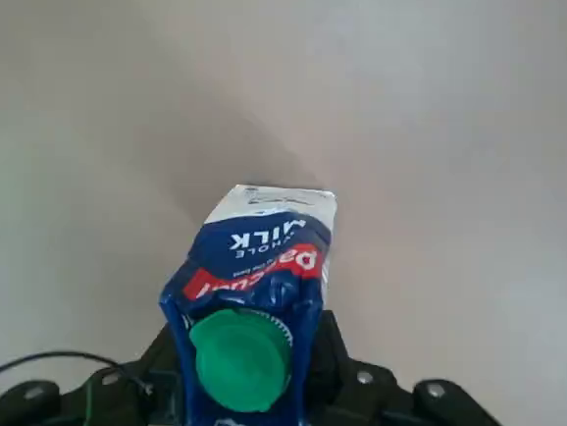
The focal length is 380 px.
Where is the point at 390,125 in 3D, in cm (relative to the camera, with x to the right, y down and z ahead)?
(7.9, -6.4, 27.8)

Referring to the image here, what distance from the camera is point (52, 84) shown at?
28.3cm

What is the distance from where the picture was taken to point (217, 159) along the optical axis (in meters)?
0.29

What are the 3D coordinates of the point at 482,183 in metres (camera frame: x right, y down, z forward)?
(0.150, -0.023, 0.287)

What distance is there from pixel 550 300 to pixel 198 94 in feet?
1.07

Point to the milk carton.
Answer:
[255,262]

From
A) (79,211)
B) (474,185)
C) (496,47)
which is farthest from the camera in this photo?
(79,211)

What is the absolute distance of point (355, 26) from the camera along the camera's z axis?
0.26 metres

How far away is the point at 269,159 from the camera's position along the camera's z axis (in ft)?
0.96

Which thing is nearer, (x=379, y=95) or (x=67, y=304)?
(x=379, y=95)

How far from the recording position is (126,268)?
328mm

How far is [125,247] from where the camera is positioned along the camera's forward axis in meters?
0.32

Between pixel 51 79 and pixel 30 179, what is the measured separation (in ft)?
0.28

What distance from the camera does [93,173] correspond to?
0.995 ft

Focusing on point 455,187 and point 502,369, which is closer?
point 455,187

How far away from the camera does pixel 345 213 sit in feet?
0.99

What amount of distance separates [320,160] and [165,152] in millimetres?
121

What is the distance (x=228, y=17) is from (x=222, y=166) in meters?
0.11
